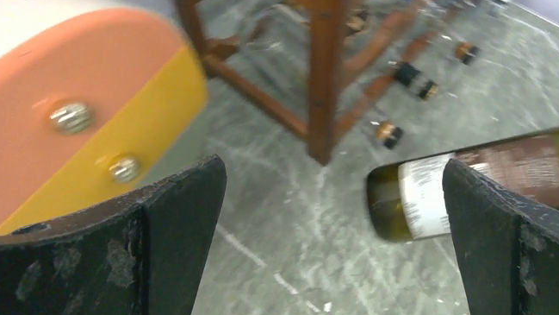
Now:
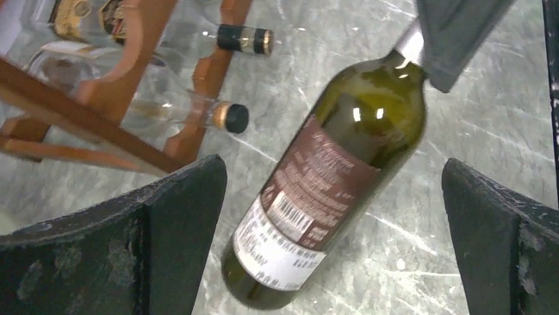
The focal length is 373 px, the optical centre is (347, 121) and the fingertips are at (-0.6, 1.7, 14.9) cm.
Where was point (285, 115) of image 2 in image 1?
[415, 153]
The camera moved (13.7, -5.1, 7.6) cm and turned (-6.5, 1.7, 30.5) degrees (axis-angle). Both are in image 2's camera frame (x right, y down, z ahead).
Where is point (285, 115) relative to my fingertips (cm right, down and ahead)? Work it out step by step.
Same point in image 1: (415, 153)
Lens distortion: small
With the camera's turn undone = (415, 153) rotated by (6.5, -1.7, -30.5) degrees = (400, 77)
Disparity in x = 400 - 285 = 115 px
Pixels from centre = 400 - 347 = 53 px
Depth = (focal length * move right - pixels from centre * move ahead) / disparity = (373 * 13.7 - 53 * 7.6) / 115 = (5110.1 - 402.8) / 115 = 4707.3 / 115 = 40.9 cm
Right of the camera = (x - centre x) * depth / focal length = (285 - 347) * 40.9 / 373 = -6.8 cm
Down from the camera = (y - centre y) * depth / focal length = (115 - 121) * 40.9 / 373 = -0.7 cm
From the fingertips = (right, down, depth) - fingertips = (-6.8, -0.7, 40.9) - (-0.6, 1.7, 14.9) = (-6.2, -2.4, 26.0) cm
Between the fingers? no
